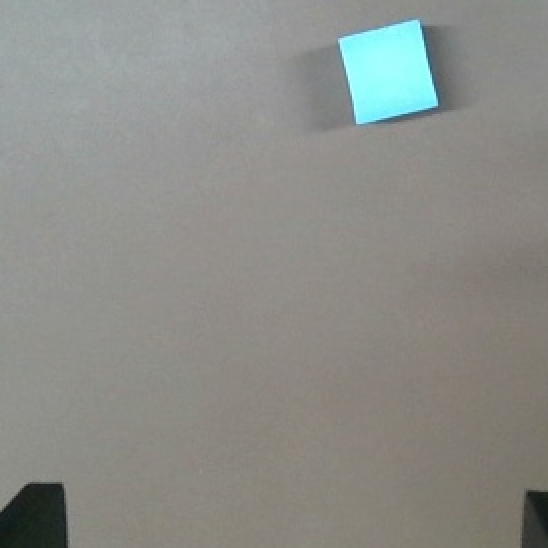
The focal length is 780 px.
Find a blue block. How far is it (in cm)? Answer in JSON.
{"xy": [389, 73], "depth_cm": 54.3}
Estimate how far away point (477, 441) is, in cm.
64.9
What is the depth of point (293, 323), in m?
0.64
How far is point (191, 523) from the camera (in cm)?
67.5
